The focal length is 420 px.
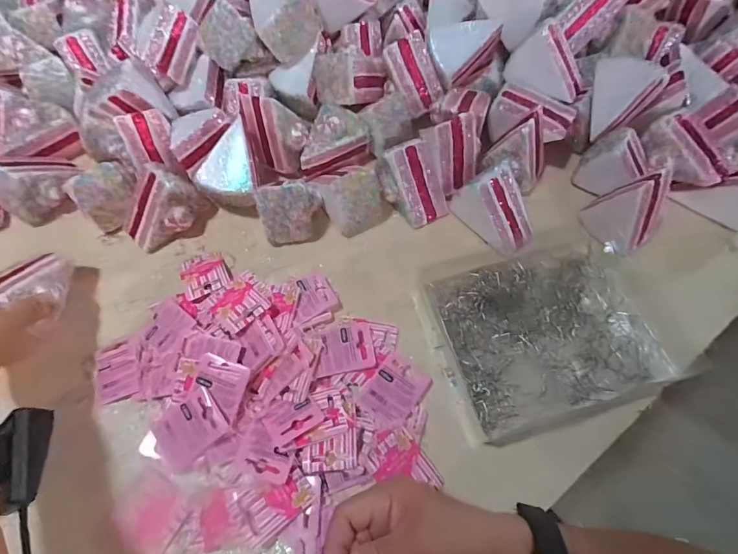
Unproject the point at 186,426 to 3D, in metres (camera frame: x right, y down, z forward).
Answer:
(-0.158, 0.130, 0.361)

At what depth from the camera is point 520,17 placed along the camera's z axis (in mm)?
510

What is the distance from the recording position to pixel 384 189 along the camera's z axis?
472 mm

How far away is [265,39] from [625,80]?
42.6cm

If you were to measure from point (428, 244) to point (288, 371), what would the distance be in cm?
21.3

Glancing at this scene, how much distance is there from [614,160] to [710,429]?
44.17 inches

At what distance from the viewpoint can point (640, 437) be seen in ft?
4.124

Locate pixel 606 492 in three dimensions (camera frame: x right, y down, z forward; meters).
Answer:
(0.756, 0.686, 1.327)

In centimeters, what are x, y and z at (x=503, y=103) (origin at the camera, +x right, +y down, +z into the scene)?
(16.2, -20.8, 50.3)

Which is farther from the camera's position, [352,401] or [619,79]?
[619,79]

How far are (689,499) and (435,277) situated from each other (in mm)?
1336

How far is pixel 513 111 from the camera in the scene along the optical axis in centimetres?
49.9

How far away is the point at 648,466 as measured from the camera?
1263 millimetres

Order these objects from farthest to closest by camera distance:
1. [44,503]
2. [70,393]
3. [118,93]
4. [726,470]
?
[726,470], [118,93], [70,393], [44,503]

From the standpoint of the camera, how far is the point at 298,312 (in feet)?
1.383

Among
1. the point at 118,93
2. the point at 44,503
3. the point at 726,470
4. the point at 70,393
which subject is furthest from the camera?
the point at 726,470

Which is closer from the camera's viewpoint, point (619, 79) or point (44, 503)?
point (44, 503)

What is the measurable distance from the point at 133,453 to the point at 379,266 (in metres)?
0.294

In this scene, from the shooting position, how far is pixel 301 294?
1.398 feet

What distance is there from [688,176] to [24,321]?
70.2cm

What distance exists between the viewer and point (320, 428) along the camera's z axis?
36.4cm

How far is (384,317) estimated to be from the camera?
0.450m

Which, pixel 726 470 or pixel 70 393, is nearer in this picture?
pixel 70 393
